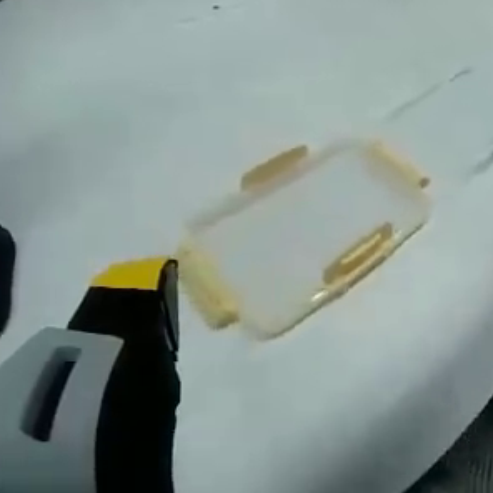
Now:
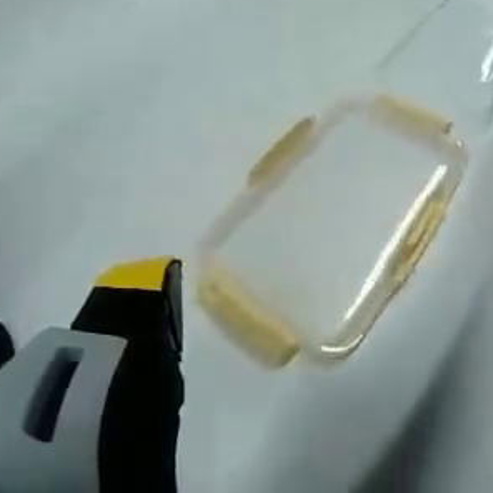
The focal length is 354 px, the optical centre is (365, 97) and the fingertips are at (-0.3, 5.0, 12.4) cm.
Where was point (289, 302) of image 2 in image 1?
[243, 283]
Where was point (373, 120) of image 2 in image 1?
[360, 163]
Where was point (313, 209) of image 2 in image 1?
[286, 219]
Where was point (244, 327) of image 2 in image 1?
[199, 289]
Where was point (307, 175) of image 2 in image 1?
[289, 192]
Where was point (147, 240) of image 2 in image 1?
[144, 215]
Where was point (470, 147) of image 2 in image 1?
[436, 203]
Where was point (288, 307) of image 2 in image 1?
[241, 286]
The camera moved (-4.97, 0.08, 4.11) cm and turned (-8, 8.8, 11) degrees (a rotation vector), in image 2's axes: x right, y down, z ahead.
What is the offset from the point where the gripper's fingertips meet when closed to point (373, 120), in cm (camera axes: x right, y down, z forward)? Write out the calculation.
Match in image 1: (360, 163)
Lens distortion: small
Corrected for the turn = (360, 163) rotated by (8, -8.8, -11) degrees = (314, 118)
Parallax in x = 314 − 373 = -59 px
Pixels from centre = 314 − 365 = -51 px
Depth = (focal length × move right − pixels from centre × move ahead) / parallax = (354 × (-4.97) − (-51) × 4.11) / (-59) = (-1759.38 − (-209.61)) / (-59) = -1549.77 / (-59) = 26.3 cm
Right of the camera = (x − centre x) × depth / focal length = (373 − 365) × 26.3 / 354 = 0.6 cm
Down from the camera = (y − centre y) × depth / focal length = (120 − 97) × 26.3 / 354 = 1.7 cm
From the fingertips = (right, down, depth) − fingertips = (0.6, 1.7, 26.3) − (-0.3, 5.0, 12.4) = (0.9, -3.3, 13.9) cm
If I closed now, would that point be between the fingertips? no
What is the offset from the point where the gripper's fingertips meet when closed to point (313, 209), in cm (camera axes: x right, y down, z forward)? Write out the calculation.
Match in image 1: (286, 219)
Lens distortion: small
Corrected for the turn = (286, 219) rotated by (8, -8.8, -11) degrees = (252, 188)
Parallax in x = 252 − 313 = -61 px
Pixels from centre = 252 − 365 = -113 px
Depth = (focal length × move right − pixels from centre × move ahead) / parallax = (354 × (-4.97) − (-113) × 4.11) / (-61) = (-1759.38 − (-464.43)) / (-61) = -1294.95 / (-61) = 21.2 cm
Right of the camera ≈ -3.2 cm
Down from the camera ≈ 7.0 cm
From the fingertips = (right, down, depth) − fingertips = (-3.2, 7.0, 21.2) − (-0.3, 5.0, 12.4) = (-2.9, 2.0, 8.8) cm
If I closed now, would that point be between the fingertips? no
